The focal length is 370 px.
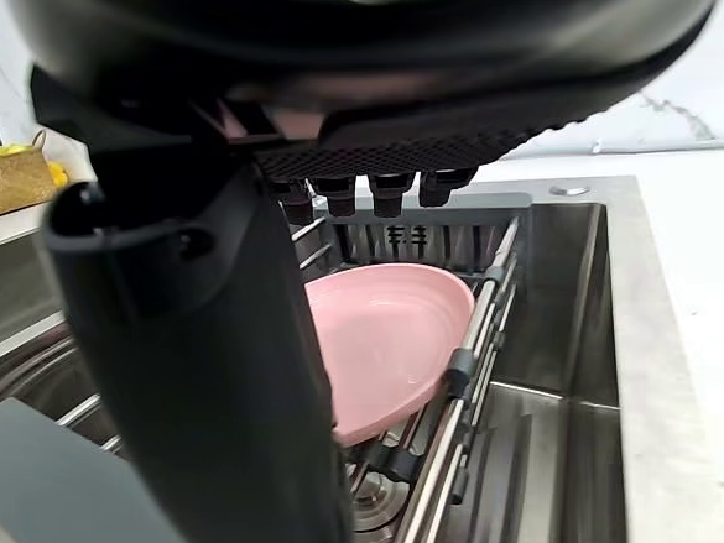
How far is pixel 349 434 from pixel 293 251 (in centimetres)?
14.1

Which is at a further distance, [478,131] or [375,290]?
[375,290]

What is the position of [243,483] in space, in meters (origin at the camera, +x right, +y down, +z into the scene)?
(-0.021, 0.037, 0.064)

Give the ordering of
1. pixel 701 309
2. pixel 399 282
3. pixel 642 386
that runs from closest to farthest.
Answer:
pixel 642 386, pixel 701 309, pixel 399 282

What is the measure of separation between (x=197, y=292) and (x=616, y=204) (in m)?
0.323

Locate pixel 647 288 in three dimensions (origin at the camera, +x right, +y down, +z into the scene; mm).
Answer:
(152, 9, 202)

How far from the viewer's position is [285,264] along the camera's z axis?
64mm

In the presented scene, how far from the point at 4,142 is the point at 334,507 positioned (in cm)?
124.6

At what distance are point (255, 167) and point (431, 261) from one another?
0.334 metres

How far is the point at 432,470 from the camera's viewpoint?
174mm

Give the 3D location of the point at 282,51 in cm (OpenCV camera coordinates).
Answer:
(-0.9, -2.6, 4.5)

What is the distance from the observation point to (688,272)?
0.232 m

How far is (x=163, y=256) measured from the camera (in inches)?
1.91

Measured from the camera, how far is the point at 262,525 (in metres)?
0.068

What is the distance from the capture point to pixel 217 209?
0.053 metres

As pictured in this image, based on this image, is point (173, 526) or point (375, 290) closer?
point (173, 526)

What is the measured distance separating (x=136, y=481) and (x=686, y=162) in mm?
517

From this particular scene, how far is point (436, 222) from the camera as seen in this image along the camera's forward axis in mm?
358

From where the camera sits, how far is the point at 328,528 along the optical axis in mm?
78

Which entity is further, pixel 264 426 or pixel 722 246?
pixel 722 246

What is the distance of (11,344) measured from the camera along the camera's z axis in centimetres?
25.2

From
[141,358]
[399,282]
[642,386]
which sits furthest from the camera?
[399,282]

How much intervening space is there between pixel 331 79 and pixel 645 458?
0.488 feet
